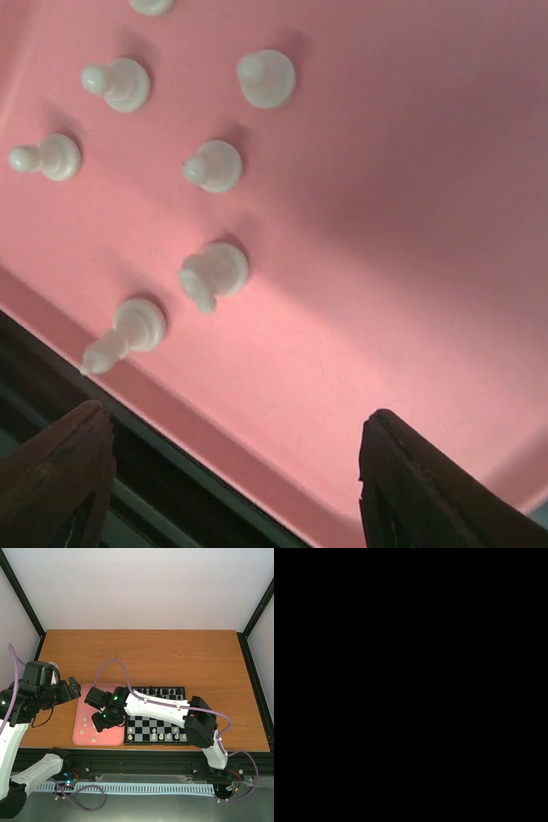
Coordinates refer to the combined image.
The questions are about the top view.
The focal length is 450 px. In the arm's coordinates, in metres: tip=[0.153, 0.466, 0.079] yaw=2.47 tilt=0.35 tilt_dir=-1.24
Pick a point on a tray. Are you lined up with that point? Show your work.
Tray: pixel (418, 171)
Going straight down, the gripper lands at: (293, 332)
Gap right in the image ≈ 0.034 m
Gap up in the image ≈ 0.052 m
Image right, in the arm's axes = (cos(yaw), sin(yaw)) = (cos(2.47), sin(2.47)) = (-0.783, 0.622)
Image up, in the arm's axes = (-sin(yaw), cos(yaw)) = (-0.622, -0.783)
Move = gap right × image right + gap up × image up = 0.034 × (-0.783, 0.622) + 0.052 × (-0.622, -0.783) = (-0.059, -0.020) m
Goal = tip + move = (0.153, 0.466) + (-0.059, -0.020) = (0.094, 0.446) m
Distance to move = √((-0.059)² + (-0.020)²) = 0.062 m
Lined up (within 0.02 m)? 0.062 ≥ 0.02, so no
